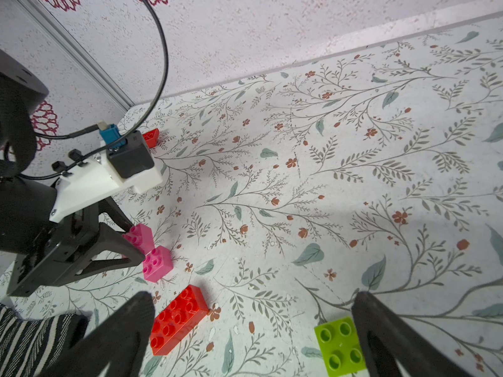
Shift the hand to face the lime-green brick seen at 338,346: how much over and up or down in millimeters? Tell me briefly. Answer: The offset is 65 millimetres to the right and 90 millimetres down.
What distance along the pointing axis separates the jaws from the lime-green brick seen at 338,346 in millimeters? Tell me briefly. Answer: 32 millimetres in the pointing direction.
